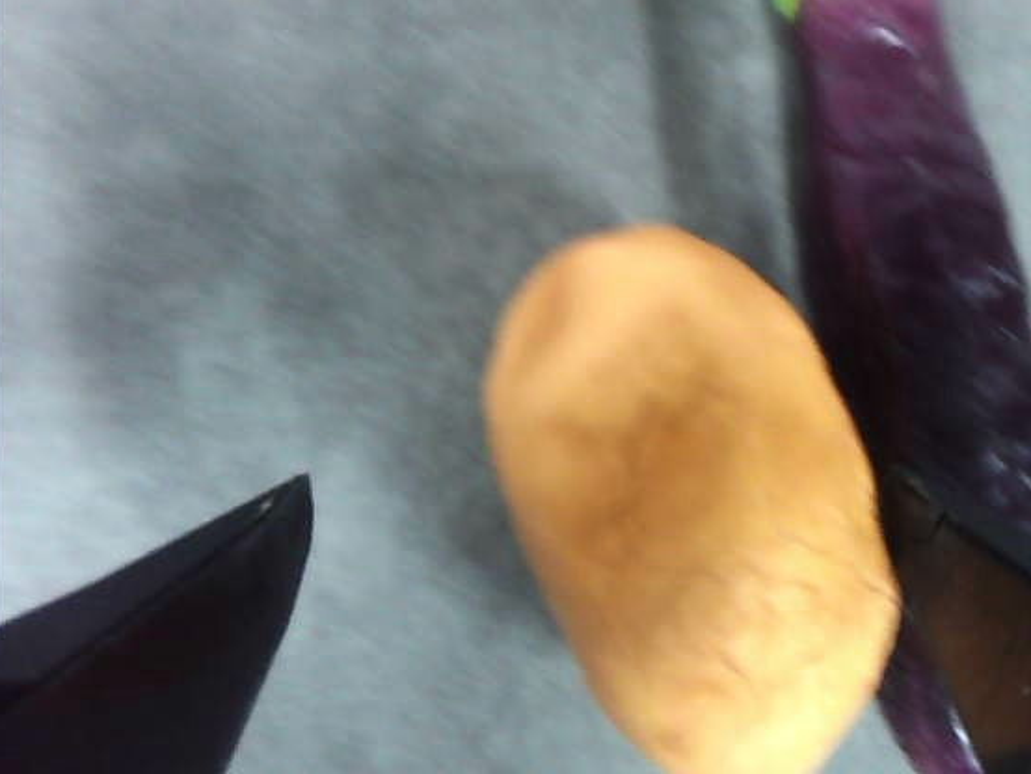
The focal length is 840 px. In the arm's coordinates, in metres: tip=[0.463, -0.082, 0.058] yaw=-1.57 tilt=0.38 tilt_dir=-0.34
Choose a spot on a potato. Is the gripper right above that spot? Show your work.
Potato: at (689, 493)
Going straight down, the gripper lands at: (599, 499)
Error right in the image ≈ 0.012 m
Error up in the image ≈ 0.002 m
Image right, in the arm's axes = (cos(yaw), sin(yaw)) = (cos(-1.57), sin(-1.57)) = (0.001, -1.000)
Image up, in the arm's axes = (-sin(yaw), cos(yaw)) = (1.000, 0.001)
Move = error right * image right + error up * image up = 0.012 * (0.001, -1.000) + 0.002 * (1.000, 0.001) = (0.002, -0.012) m
Goal = tip + move = (0.463, -0.082) + (0.002, -0.012) = (0.465, -0.094) m
Distance to move = sqrt(0.002^2 + (-0.012)^2) = 0.012 m
Lined up (within 0.02 m)? 0.012 < 0.02, so yes
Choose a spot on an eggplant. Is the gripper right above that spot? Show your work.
Eggplant: at (933, 253)
Going straight down, the gripper lands at: (599, 499)
Error right in the image ≈ 0.060 m
Error up in the image ≈ 0.040 m
Image right, in the arm's axes = (cos(yaw), sin(yaw)) = (cos(-1.57), sin(-1.57)) = (0.001, -1.000)
Image up, in the arm's axes = (-sin(yaw), cos(yaw)) = (1.000, 0.001)
Move = error right * image right + error up * image up = 0.060 * (0.001, -1.000) + 0.040 * (1.000, 0.001) = (0.040, -0.060) m
Goal = tip + move = (0.463, -0.082) + (0.040, -0.060) = (0.503, -0.142) m
Distance to move = sqrt(0.040^2 + (-0.060)^2) = 0.072 m
Lined up (within 0.02 m)? 0.072 >= 0.02, so no
